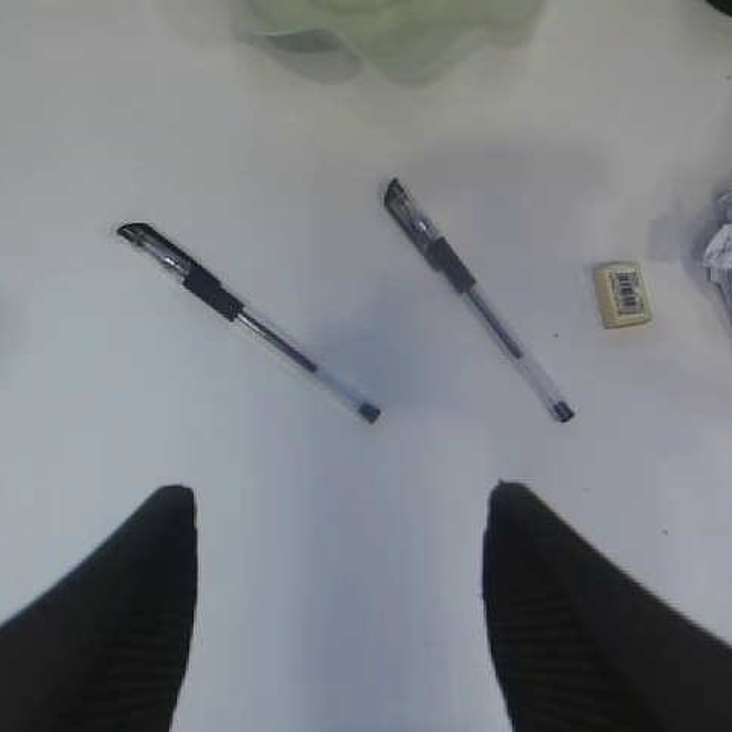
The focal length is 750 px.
> What distance separates the pens seen at column 246, row 319 from the camera? I need it in cm.
about 35.7cm
> lateral delta fingertips to the pens seen at column 246, row 319
I need it in cm.
left 4.2cm
